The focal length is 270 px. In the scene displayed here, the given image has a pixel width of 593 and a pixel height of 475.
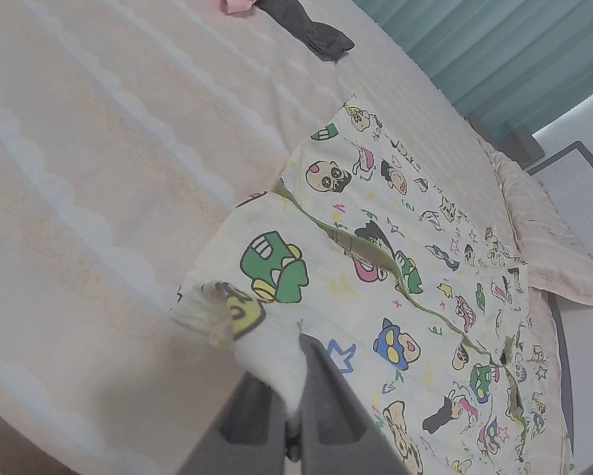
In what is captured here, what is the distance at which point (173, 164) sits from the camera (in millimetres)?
157

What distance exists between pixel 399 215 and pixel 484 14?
1.517 meters

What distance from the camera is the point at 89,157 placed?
12.5cm

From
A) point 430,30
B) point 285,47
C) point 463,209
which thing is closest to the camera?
point 285,47

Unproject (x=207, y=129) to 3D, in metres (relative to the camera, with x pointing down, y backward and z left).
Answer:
(-0.079, -0.183, 0.067)

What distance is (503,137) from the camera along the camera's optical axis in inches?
54.41

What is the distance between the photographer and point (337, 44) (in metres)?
0.363

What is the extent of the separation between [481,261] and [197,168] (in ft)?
1.475

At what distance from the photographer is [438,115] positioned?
0.712 m

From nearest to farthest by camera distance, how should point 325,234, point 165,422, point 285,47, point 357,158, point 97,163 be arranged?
point 165,422 → point 97,163 → point 325,234 → point 357,158 → point 285,47

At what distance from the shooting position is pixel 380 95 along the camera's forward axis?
0.445 m

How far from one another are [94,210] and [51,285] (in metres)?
0.044

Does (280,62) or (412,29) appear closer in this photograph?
(280,62)

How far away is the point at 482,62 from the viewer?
1109mm

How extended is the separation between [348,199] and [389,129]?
0.745 feet

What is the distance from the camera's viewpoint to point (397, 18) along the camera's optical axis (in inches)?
42.62

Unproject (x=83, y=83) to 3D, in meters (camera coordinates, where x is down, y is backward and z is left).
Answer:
(-0.100, -0.133, 0.146)

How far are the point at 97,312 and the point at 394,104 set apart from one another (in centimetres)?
54.8

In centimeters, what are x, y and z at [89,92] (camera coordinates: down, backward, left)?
(-9.2, -13.5, 13.9)

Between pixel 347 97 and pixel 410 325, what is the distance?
1.009 ft

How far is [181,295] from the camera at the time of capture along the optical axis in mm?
133

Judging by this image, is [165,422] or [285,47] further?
[285,47]

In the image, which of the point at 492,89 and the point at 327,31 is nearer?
the point at 327,31
